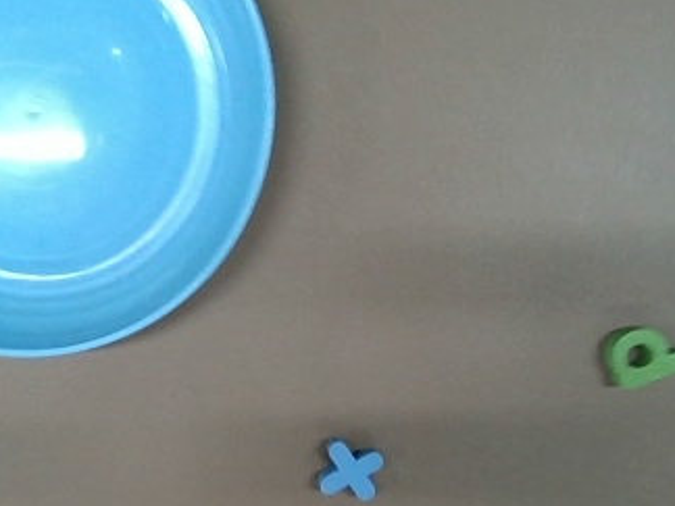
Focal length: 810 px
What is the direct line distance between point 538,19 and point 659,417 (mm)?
Approximately 179 millimetres.
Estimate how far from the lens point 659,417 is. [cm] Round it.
37 centimetres from the camera.
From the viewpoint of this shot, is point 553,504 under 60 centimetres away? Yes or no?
Yes.
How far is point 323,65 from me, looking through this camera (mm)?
Point 323,65 sits about 344 millimetres away.
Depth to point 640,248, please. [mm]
Around 364 millimetres.
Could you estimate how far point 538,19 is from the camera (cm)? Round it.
35 centimetres, roughly.
